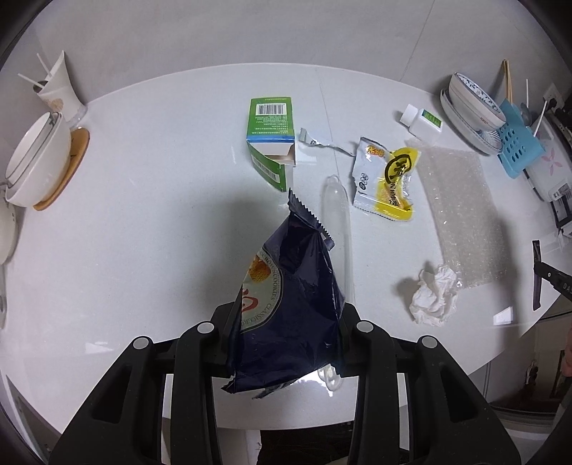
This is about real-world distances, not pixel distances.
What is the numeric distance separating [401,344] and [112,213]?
299 mm

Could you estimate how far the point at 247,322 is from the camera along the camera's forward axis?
80 millimetres

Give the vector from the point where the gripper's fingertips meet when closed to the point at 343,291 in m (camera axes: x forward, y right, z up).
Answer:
(0.066, 0.056, -0.017)

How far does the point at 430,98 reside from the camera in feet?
1.124

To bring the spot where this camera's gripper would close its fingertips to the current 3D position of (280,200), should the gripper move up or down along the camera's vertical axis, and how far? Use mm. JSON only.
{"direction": "up", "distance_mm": 71}

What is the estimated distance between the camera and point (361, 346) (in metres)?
0.069

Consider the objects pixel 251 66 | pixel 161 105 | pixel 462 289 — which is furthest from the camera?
pixel 251 66

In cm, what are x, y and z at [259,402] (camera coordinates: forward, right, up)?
(15.7, -2.2, -15.1)

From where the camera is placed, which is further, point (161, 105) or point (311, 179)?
point (161, 105)

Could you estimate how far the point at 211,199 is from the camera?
22.1cm

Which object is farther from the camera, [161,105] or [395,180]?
[161,105]

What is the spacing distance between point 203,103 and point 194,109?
0.70 inches

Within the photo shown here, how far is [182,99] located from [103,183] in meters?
0.181

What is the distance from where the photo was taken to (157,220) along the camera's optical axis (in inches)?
8.24

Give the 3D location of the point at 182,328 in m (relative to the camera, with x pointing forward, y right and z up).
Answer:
(0.176, -0.094, -0.085)

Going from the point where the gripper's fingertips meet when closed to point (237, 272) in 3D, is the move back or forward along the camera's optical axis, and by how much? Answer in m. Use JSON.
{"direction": "forward", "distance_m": 0.067}

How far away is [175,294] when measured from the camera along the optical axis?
0.610 feet

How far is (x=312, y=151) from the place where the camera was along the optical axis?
0.250 metres

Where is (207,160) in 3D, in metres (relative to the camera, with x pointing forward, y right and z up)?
(0.238, -0.091, 0.089)

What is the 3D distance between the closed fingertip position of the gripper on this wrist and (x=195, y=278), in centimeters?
10.4

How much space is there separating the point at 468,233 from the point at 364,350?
28.3 cm

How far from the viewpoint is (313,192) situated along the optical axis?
23.0cm

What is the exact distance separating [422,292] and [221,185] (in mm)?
227

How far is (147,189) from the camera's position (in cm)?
22.1

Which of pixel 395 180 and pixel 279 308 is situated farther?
pixel 395 180

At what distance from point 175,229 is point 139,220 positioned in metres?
0.051

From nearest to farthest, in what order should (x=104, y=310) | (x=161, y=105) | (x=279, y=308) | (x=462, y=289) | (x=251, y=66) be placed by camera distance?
(x=279, y=308) < (x=104, y=310) < (x=462, y=289) < (x=161, y=105) < (x=251, y=66)
